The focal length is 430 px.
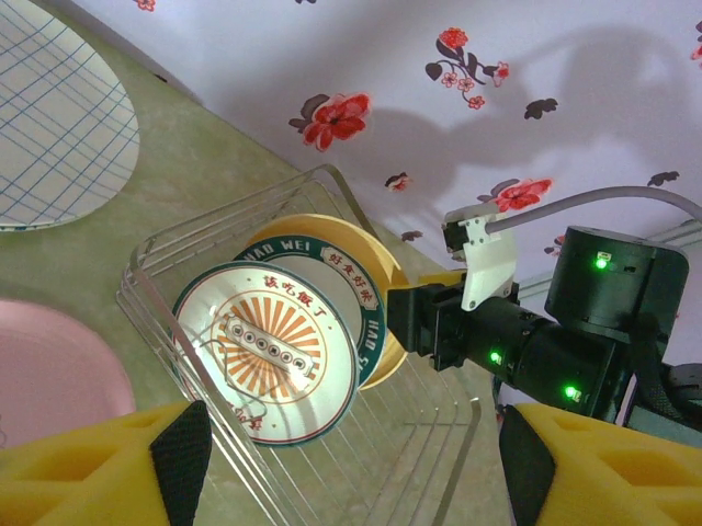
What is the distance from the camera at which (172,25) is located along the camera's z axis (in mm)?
488

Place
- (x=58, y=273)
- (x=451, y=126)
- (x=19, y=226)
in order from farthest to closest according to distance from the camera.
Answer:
1. (x=451, y=126)
2. (x=58, y=273)
3. (x=19, y=226)

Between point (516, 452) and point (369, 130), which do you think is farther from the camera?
point (369, 130)

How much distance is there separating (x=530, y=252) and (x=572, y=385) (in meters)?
0.637

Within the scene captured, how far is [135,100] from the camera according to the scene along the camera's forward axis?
0.505 meters

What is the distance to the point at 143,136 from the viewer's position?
49.4 cm

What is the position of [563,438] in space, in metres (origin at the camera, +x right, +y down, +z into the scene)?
(0.036, 0.030, 0.072)

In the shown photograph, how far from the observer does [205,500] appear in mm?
400

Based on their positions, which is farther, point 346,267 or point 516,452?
point 346,267

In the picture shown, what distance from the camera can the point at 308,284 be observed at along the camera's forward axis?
1.150 ft

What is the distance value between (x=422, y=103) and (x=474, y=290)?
33.5cm

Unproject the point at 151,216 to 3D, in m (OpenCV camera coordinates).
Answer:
(-0.216, -0.050, 0.466)

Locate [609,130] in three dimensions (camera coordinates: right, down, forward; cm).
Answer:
(36.5, -18.6, 60.3)

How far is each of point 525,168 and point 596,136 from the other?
0.335ft

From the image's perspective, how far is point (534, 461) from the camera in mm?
78

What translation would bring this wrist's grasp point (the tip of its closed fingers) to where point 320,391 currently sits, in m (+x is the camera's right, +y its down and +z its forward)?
(-0.028, 0.086, 0.292)

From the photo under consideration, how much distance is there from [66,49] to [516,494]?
55.5 centimetres

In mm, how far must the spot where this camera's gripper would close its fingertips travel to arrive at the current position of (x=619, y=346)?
229

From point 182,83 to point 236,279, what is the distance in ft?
1.067

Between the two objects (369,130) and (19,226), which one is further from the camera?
(369,130)

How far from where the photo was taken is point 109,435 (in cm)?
7.3

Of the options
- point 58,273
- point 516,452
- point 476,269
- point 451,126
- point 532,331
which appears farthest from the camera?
point 451,126

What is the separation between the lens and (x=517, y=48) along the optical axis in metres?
0.507

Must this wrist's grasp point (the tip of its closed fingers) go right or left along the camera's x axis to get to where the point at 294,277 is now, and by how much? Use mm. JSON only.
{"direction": "left", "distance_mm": 47}

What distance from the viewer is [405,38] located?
499 mm

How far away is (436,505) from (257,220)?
1.586 feet

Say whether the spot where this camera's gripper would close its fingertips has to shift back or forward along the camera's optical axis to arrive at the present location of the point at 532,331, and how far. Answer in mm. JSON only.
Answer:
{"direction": "forward", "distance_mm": 204}
